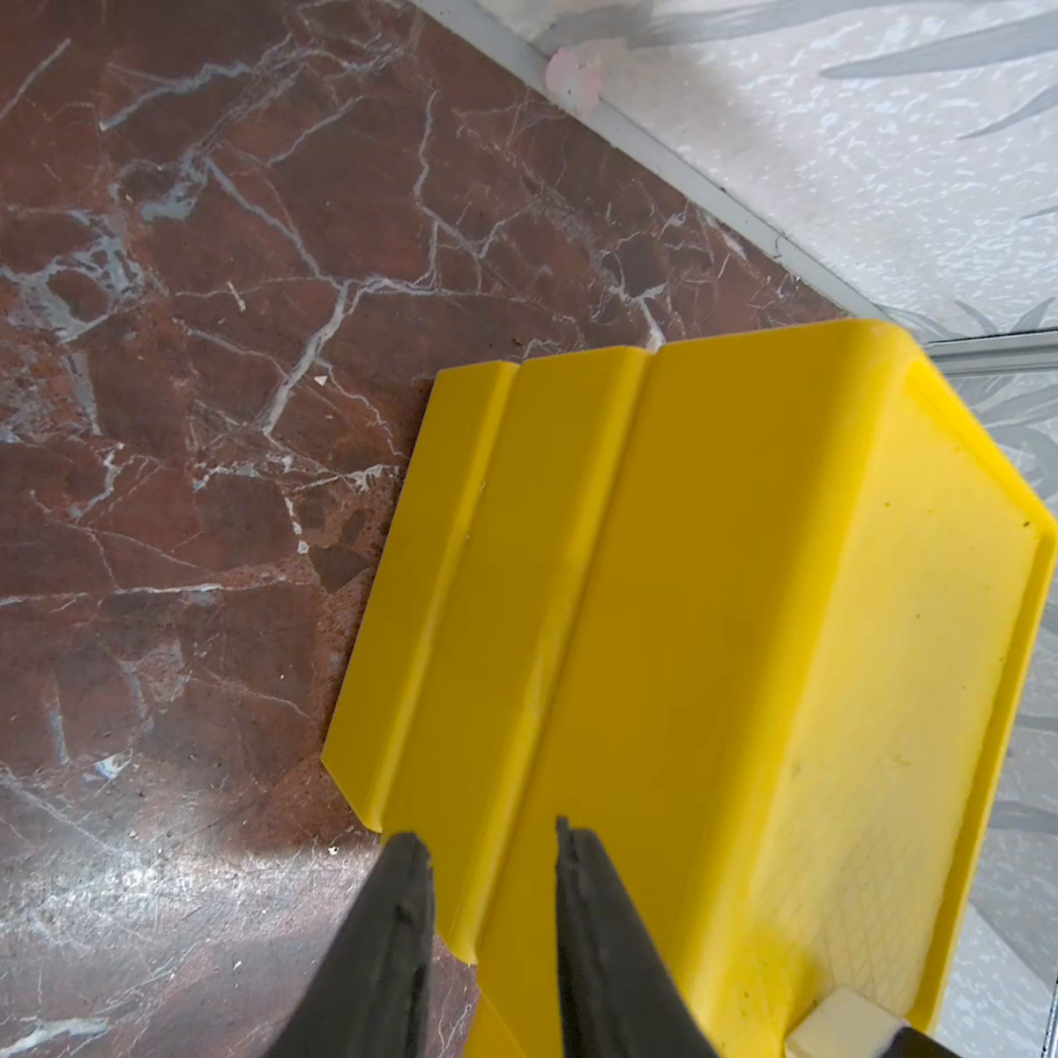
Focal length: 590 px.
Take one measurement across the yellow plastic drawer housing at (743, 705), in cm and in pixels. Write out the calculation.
True size ~ 27.2 cm
Edges: (369, 608), (998, 772)
Size in pixels = sqrt((998 - 369)**2 + (772 - 608)**2) = 650 px
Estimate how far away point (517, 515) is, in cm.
22.4
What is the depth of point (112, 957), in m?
0.27
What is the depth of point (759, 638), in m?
0.14
